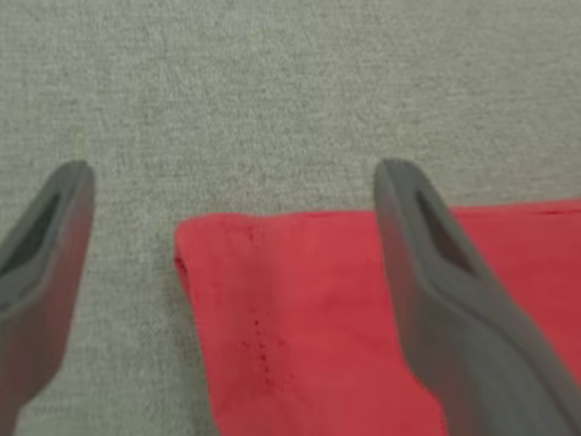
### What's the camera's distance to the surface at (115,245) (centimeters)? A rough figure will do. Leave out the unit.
16

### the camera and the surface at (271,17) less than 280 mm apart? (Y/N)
Y.

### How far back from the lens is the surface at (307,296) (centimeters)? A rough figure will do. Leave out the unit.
17

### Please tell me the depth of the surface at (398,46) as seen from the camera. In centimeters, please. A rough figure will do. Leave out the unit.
23

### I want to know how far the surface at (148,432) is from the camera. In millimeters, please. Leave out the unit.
145

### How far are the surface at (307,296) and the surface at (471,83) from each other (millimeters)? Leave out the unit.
103

